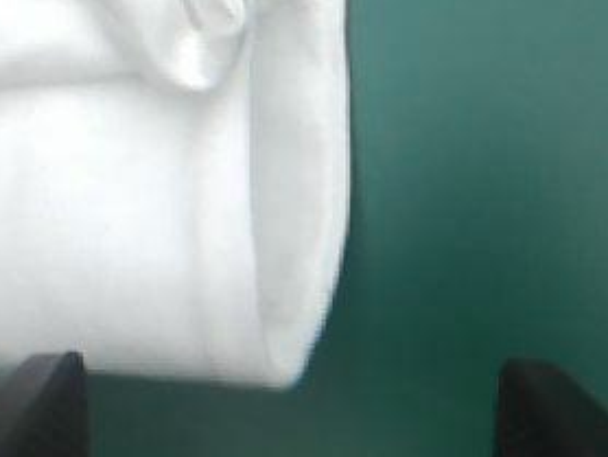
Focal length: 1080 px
**Is distance camera to the spot at pixel (567,401) smaller than 200 mm?
(1) No
(2) Yes**
(2) Yes

**Quick check: how far is the spot at pixel (228,401) from the spot at pixel (193,217)?
(1) 64 mm
(2) 252 mm
(3) 127 mm
(4) 32 mm**
(1) 64 mm

**For this image, is the spot at pixel (440,191) less than 130 mm away from the camera?
(1) No
(2) Yes**
(1) No

**Tell me: the spot at pixel (53,455) or the spot at pixel (193,217), which is nearer the camera?
(1) the spot at pixel (53,455)
(2) the spot at pixel (193,217)**
(1) the spot at pixel (53,455)

**Estimate the distance that separates the spot at pixel (230,425) and the spot at pixel (440,191).
(1) 489 mm
(2) 251 mm
(3) 129 mm
(4) 66 mm**
(4) 66 mm

**Give the 3D distance separating the spot at pixel (567,401) and the spot at pixel (53,455).
(1) 92 mm
(2) 51 mm**
(2) 51 mm

